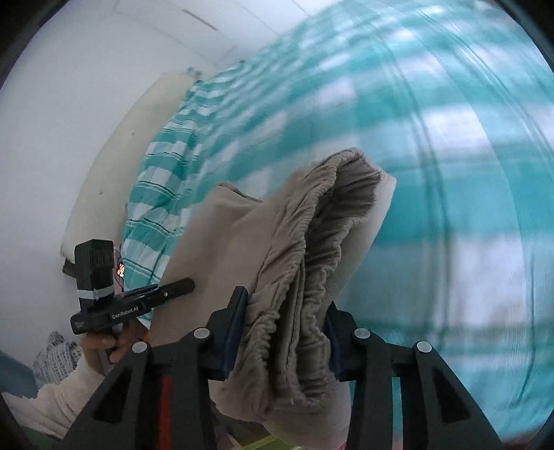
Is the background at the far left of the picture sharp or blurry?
Blurry
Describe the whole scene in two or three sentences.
Black gripper fingers at the bottom of the view are at a bunched-up beige piece of fabric. Behind it is a surface covered with a teal and white patterned cloth. On the left, a hand is next to another black device that reaches toward the fabric.
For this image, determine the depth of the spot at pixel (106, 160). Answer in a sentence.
Its depth is about 89.4 cm.
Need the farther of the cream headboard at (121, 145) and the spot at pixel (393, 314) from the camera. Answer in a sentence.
The cream headboard at (121, 145) is further away.
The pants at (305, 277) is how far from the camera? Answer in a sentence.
That's 9.6 cm.
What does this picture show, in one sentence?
It shows a beige cloth item being handled with black grippers beside a teal and white patterned cover.
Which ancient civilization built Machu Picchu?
The Inca
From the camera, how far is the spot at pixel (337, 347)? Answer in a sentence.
It's about 7.0 cm away.
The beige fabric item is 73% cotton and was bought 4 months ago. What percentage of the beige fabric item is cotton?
The beige fabric item is 73% cotton.
